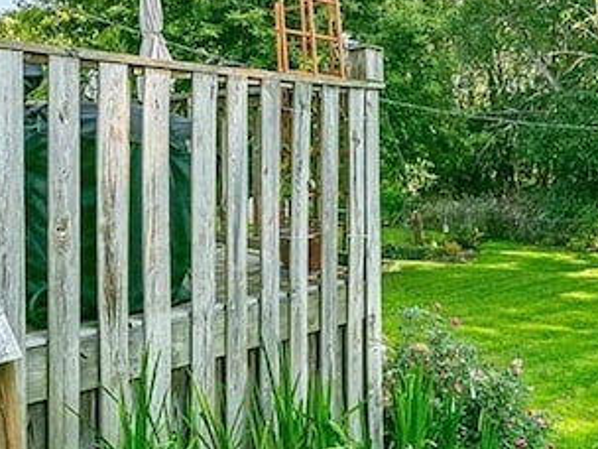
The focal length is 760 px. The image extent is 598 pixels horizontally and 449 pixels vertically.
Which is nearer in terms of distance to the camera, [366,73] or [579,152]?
[366,73]

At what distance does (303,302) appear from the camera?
3147 millimetres

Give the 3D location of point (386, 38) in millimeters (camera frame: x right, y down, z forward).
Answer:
(1151, -2455, 9871)

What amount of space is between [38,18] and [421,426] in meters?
11.2

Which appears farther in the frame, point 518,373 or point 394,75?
point 394,75

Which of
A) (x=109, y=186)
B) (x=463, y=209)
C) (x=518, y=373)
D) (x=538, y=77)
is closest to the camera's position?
(x=109, y=186)

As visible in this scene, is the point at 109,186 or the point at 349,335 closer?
the point at 109,186

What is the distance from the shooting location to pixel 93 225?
2.52 metres

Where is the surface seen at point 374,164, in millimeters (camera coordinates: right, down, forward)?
(351, -282, 3518)

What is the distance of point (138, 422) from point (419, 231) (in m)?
12.8

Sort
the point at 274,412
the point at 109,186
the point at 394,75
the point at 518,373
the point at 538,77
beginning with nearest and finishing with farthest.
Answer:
the point at 109,186 < the point at 274,412 < the point at 518,373 < the point at 394,75 < the point at 538,77

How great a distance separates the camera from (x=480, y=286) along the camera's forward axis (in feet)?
35.4

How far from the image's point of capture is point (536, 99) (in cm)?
1212

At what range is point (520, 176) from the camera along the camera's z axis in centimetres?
1683

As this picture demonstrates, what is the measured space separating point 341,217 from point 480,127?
11.6 meters

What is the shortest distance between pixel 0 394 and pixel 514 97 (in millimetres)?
12225

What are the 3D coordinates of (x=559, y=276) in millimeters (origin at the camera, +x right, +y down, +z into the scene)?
(3904, 766, 11541)

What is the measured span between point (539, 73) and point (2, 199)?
11.8 meters

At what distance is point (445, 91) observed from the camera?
11.2 m

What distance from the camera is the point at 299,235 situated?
313 centimetres

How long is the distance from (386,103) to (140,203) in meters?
7.67

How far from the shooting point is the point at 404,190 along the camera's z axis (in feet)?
39.5

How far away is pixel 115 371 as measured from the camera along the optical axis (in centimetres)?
249
